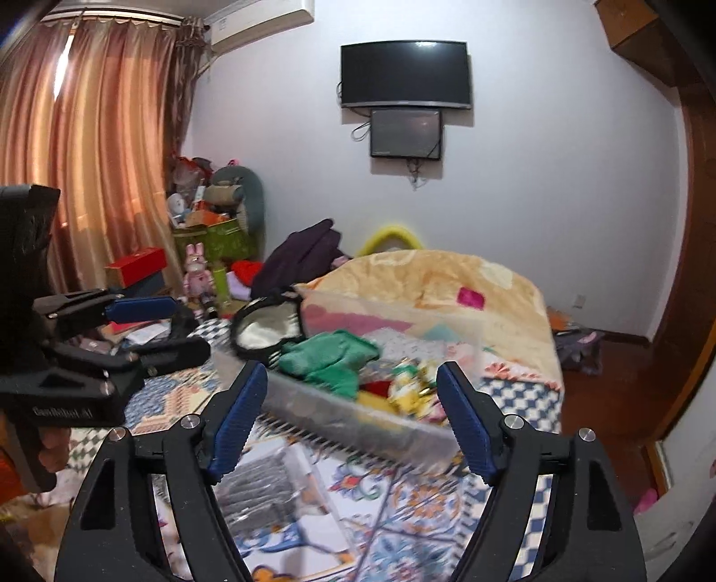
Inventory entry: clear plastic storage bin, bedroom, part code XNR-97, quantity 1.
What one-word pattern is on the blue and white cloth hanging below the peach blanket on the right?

Checkered

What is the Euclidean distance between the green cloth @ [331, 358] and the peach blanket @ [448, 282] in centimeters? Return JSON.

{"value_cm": 63.3}

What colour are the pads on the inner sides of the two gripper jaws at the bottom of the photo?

The pads are blue.

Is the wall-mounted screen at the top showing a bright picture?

No, the screen is dark.

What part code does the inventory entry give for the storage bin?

The part code for the storage bin is XNR-97.

